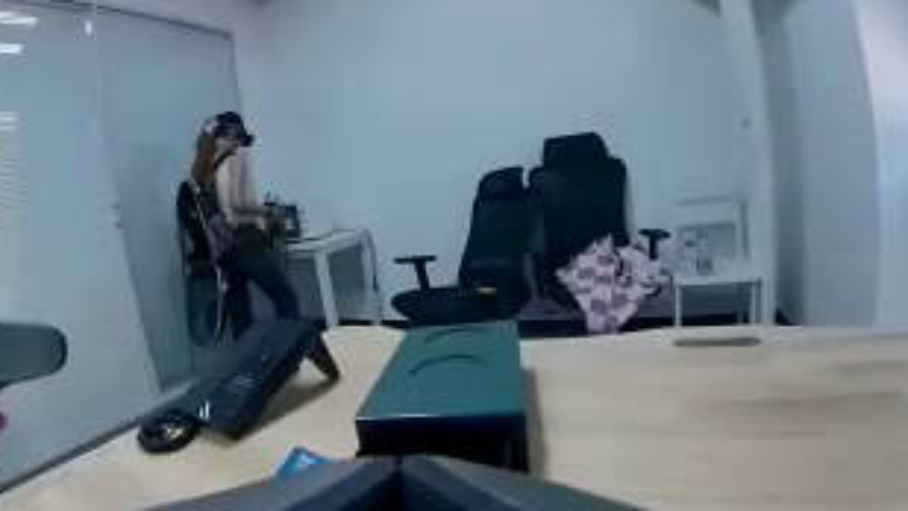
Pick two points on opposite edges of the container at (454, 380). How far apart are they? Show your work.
Real size: about 14.6 cm
Opposite edges: (368, 394), (524, 394)
Size in pixels = 524 - 368 = 156 px
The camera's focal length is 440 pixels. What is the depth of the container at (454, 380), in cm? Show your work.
Depth = focal length * real size / size in pixels = 440 * 14.6 / 156 = 41.2 cm
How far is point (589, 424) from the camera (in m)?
0.42
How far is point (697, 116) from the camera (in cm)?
201.3
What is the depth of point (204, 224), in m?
2.19
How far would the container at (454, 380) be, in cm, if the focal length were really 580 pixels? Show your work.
Depth = focal length * real size / size in pixels = 580 * 14.6 / 156 = 54.3 cm
